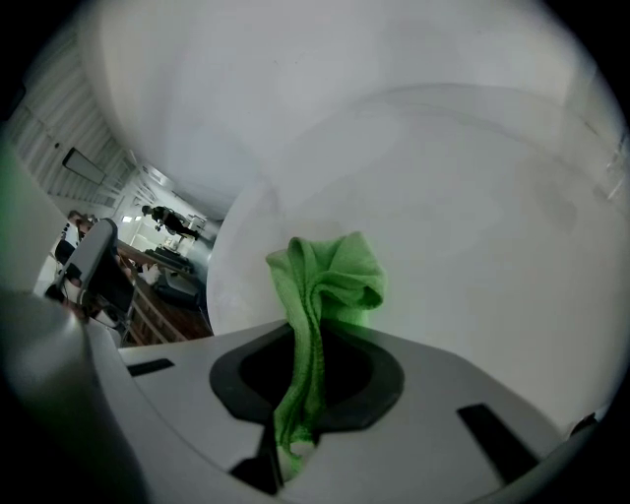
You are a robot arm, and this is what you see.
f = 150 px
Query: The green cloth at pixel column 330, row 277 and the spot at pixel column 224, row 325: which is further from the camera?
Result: spot at pixel column 224, row 325
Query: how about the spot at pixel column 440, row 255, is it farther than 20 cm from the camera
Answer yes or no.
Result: no
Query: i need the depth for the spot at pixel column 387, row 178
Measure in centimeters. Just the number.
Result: 14.1
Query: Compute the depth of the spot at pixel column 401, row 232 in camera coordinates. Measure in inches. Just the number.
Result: 4.4
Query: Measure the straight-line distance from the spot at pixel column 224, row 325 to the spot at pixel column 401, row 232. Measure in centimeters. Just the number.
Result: 24.2
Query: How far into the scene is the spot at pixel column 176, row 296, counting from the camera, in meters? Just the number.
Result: 1.360
